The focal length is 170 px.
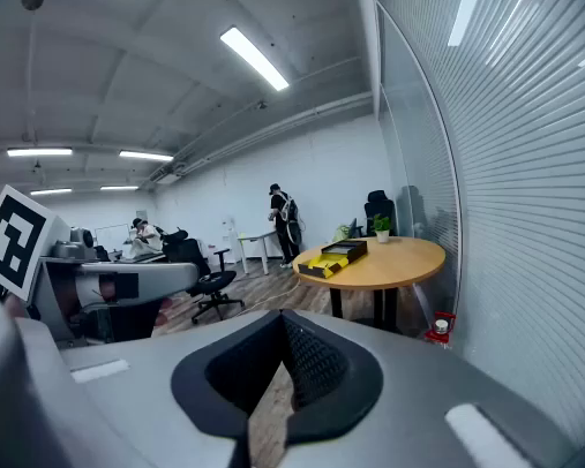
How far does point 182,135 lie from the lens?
3681 millimetres

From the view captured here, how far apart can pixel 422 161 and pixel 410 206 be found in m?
0.726

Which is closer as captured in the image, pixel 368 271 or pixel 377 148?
pixel 368 271

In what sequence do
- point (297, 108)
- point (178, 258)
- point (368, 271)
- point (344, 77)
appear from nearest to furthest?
point (368, 271)
point (178, 258)
point (344, 77)
point (297, 108)

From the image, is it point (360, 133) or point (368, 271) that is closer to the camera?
point (368, 271)

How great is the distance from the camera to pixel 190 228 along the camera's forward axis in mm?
5231

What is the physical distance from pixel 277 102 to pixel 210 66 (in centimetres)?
145.0

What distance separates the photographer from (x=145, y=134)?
10.055ft

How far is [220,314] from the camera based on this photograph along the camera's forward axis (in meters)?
1.955

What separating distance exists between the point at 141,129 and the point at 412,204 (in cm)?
536.7

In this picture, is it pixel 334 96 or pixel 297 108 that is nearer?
pixel 334 96

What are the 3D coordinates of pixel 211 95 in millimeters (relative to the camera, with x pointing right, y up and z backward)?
(-1631, 2827, -2719)

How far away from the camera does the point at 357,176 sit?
9.895 feet

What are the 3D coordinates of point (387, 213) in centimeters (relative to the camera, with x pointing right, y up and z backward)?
(159.5, 32.1, -274.6)

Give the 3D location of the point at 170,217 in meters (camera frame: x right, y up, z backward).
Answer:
(-4.658, 0.580, -5.768)

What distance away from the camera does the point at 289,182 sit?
11.846ft

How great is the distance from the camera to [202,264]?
2281 millimetres

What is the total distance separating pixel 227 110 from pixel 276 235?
3191 millimetres

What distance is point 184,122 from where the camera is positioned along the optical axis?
128.04 inches

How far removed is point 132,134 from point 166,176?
5.806ft

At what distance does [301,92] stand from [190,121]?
2692 mm

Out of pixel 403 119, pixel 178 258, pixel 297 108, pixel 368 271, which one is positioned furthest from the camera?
pixel 297 108

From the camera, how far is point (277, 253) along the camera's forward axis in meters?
4.038
